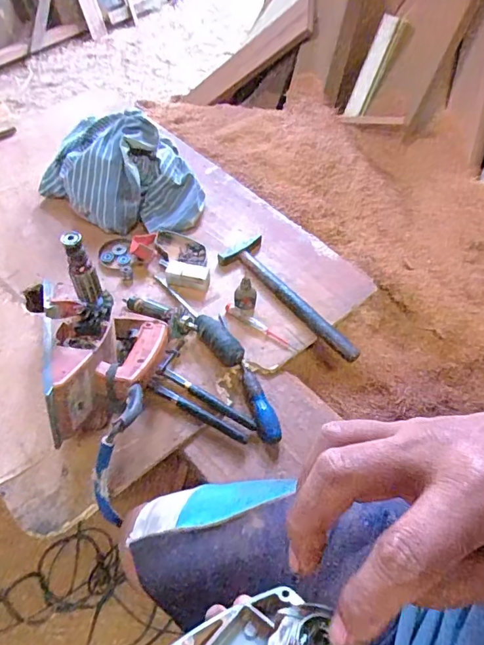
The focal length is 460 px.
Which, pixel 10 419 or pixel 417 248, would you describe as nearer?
pixel 10 419

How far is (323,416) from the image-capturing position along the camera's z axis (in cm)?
65.0

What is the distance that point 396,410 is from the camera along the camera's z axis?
731 millimetres

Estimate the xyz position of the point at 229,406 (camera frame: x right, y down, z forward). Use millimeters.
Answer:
(-17, 116, 641)

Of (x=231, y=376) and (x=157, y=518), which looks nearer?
(x=157, y=518)

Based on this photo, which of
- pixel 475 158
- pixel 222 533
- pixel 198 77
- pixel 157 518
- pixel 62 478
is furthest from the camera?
pixel 198 77

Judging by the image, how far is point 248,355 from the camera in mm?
693

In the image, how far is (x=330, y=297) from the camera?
2.486 ft

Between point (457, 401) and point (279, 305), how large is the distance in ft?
1.09

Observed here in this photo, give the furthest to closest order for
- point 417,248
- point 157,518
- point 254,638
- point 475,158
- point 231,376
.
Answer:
point 475,158 > point 417,248 > point 231,376 > point 157,518 > point 254,638

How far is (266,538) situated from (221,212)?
0.60 meters

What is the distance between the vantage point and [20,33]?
2350 mm

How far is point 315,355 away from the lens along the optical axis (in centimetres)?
78.0

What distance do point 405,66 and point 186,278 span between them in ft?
2.70

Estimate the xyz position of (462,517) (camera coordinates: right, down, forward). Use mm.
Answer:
(87, 77, 183)

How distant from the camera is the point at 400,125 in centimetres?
103.7

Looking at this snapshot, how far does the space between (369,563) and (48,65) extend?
2.87 metres

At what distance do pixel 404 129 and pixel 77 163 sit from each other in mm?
718

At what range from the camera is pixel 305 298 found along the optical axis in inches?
29.55

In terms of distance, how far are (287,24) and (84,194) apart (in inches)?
34.22

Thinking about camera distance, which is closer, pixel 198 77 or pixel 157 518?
pixel 157 518

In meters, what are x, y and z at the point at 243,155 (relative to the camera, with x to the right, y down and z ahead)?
(0.004, -0.362, 0.999)

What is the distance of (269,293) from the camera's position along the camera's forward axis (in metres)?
0.75
